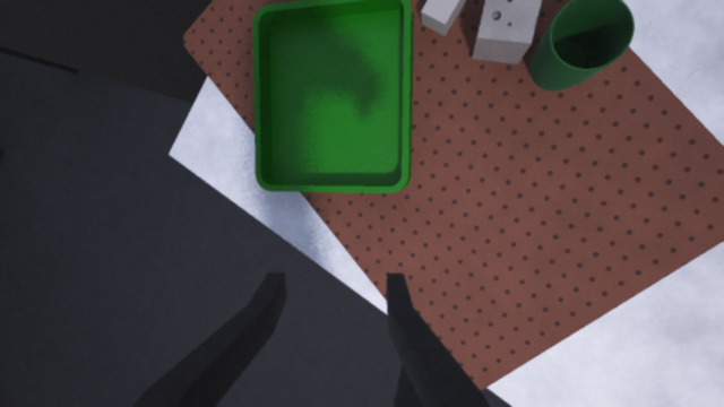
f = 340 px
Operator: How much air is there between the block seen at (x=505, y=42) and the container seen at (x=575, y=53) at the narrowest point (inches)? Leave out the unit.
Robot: 0.3
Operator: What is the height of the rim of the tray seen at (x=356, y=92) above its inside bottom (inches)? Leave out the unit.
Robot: 1.2
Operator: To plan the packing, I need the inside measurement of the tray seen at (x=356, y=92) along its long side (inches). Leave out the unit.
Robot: 8.2
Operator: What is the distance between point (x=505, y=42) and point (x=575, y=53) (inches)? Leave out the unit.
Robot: 3.7
